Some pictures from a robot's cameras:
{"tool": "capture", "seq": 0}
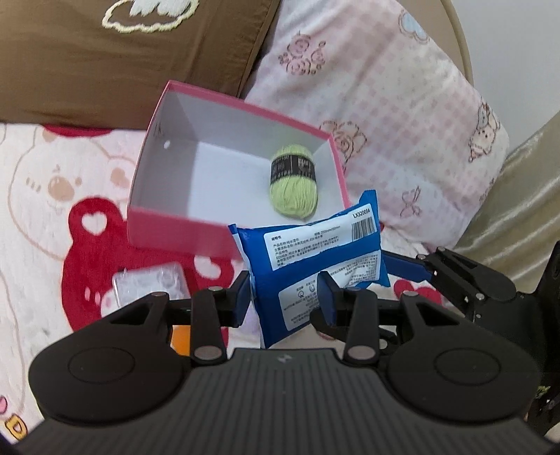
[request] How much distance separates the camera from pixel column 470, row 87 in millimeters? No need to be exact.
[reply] Pixel column 470, row 87 sits about 383 mm away.
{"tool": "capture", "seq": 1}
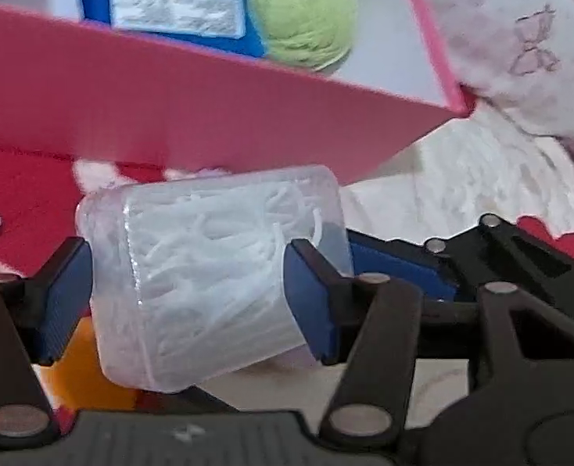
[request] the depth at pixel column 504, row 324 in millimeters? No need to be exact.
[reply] Depth: 88 mm.
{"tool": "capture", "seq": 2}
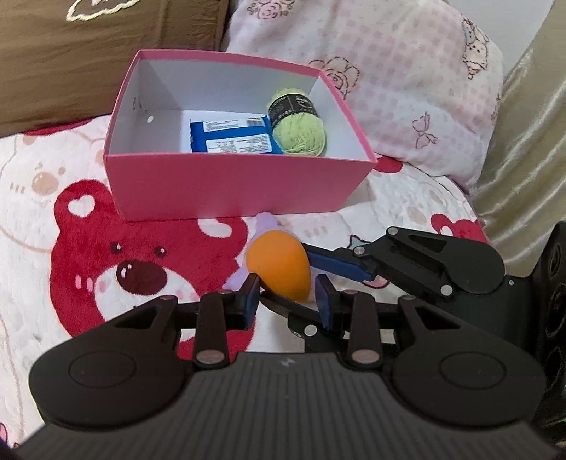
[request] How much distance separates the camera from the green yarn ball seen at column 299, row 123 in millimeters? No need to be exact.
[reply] 338 mm, roughly.
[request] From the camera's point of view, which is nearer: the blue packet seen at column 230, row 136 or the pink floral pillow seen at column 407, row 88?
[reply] The blue packet is closest.
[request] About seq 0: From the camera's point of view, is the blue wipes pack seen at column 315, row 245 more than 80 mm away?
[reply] Yes
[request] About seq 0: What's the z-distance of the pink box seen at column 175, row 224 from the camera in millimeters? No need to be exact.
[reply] Roughly 241 mm.
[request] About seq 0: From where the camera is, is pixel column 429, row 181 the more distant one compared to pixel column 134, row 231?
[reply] Yes
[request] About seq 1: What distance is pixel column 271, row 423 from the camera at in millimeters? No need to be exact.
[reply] Pixel column 271, row 423 sits about 65 mm away.
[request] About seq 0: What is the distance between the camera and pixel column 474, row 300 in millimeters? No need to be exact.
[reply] About 145 mm from the camera.
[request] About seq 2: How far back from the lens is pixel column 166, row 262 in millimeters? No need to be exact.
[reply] Depth: 245 mm.
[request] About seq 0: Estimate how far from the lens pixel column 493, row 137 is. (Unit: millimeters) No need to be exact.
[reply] Its depth is about 431 mm.
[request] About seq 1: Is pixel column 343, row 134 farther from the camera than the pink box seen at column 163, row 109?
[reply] Yes
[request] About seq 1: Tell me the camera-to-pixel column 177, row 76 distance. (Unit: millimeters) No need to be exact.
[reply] About 223 mm from the camera.
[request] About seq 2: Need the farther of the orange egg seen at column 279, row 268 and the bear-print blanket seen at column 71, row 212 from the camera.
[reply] It's the bear-print blanket.
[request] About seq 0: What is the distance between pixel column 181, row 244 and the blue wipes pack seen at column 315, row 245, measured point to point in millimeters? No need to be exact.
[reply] Somewhere around 195 mm.
